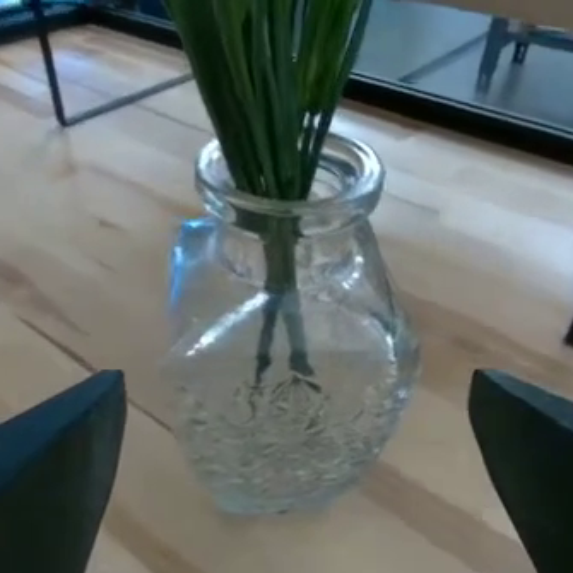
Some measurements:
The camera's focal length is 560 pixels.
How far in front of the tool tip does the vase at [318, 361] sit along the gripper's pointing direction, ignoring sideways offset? 0.036 m
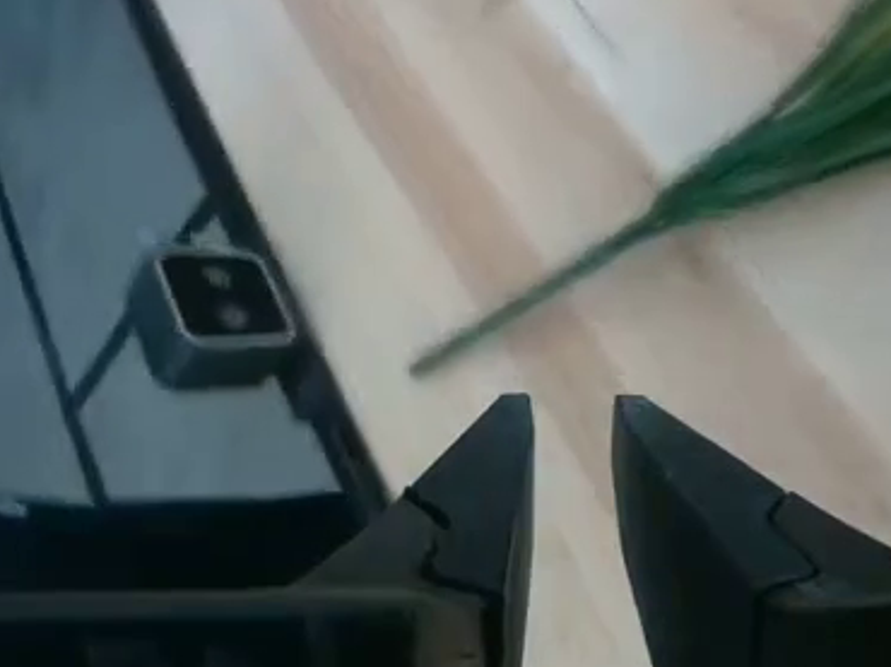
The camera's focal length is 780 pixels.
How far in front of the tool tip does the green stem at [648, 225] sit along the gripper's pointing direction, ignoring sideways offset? 0.107 m
